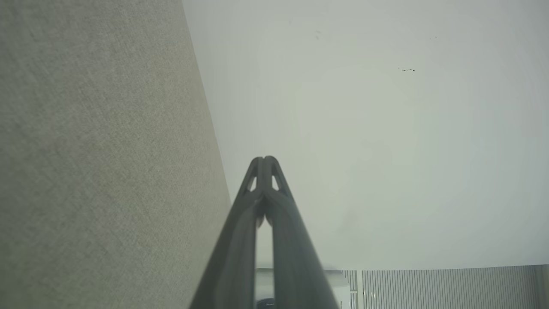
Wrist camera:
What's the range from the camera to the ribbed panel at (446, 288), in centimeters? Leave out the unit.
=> 102
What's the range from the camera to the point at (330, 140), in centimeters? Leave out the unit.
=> 70
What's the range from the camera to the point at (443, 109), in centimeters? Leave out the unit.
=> 62
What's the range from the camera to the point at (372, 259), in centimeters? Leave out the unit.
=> 105
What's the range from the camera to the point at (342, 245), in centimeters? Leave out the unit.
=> 101
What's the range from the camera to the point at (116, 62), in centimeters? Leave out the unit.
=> 17
